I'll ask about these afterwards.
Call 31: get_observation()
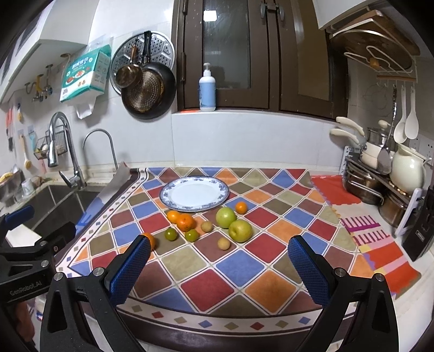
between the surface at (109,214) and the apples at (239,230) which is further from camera surface at (109,214)
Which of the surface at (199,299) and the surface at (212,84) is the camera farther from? surface at (212,84)
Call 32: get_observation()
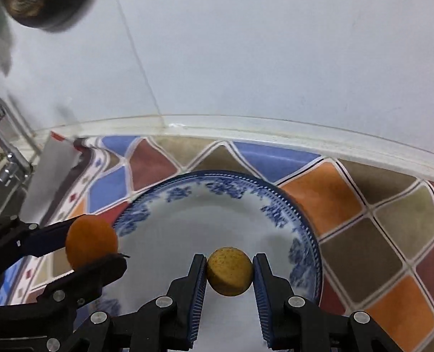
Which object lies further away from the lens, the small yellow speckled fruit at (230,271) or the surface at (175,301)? small yellow speckled fruit at (230,271)
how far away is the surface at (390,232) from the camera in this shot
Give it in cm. 16.6
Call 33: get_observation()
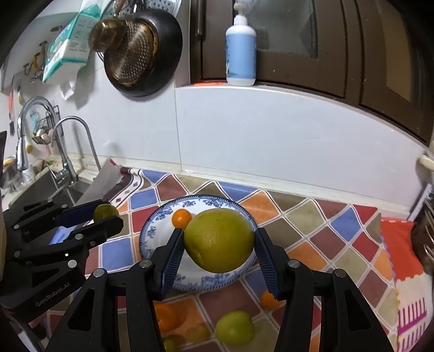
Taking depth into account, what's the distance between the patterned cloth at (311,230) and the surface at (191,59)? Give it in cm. 47.2
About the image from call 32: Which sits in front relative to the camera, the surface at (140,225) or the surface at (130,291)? surface at (130,291)
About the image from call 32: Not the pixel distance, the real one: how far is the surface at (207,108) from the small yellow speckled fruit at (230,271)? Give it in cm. 18.5
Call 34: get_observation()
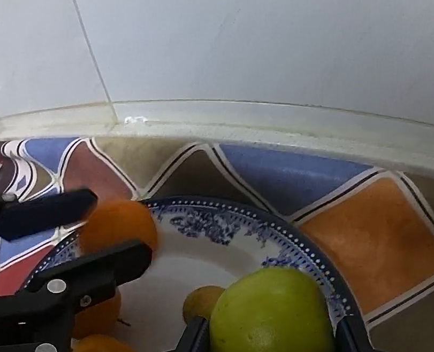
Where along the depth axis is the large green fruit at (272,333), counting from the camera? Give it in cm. 8.7
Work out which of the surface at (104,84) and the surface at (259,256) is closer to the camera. surface at (259,256)
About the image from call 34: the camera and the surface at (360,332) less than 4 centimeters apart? no
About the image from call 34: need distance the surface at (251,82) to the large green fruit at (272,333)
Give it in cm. 14.5
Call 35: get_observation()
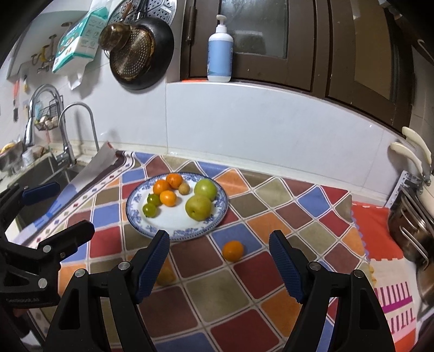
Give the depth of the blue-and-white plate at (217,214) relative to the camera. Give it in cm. 31.8
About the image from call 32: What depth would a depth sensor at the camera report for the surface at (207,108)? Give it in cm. 23.9
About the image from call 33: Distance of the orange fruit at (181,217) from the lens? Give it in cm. 29.4
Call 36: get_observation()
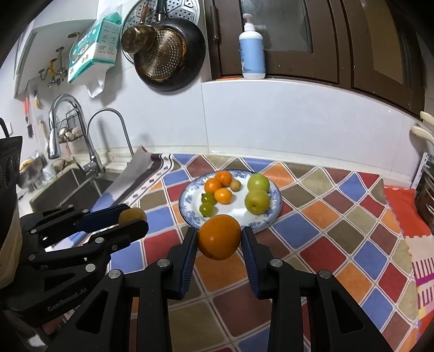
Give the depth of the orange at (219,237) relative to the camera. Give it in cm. 11.0
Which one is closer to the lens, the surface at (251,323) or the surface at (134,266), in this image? surface at (251,323)
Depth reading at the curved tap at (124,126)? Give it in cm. 41.1
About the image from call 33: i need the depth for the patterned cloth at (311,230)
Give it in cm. 30.5
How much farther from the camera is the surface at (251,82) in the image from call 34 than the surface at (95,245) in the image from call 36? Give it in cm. 10.4
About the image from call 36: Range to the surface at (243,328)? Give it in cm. 15.3
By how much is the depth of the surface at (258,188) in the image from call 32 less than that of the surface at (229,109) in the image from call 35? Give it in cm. 14.2
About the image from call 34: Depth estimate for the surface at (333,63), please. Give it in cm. 16.0
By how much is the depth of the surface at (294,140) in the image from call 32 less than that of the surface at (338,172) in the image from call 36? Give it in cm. 14.0
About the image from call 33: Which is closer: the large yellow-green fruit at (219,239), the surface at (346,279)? surface at (346,279)
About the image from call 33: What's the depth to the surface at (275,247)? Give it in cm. 9.3
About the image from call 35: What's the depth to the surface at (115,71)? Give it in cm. 31.7
